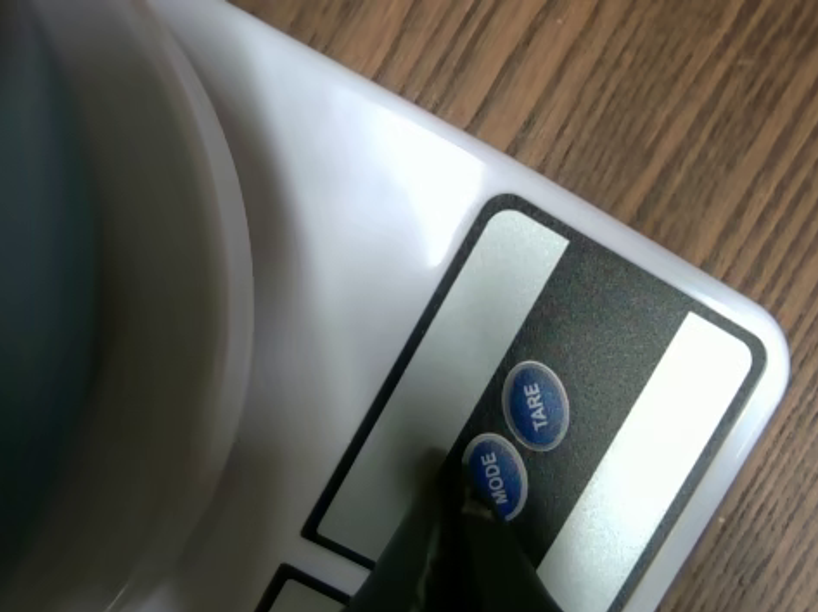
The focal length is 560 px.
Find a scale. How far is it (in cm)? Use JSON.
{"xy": [485, 329], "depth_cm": 9.5}
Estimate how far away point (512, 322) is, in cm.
9.5
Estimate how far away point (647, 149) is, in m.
0.113
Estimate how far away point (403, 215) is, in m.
0.094
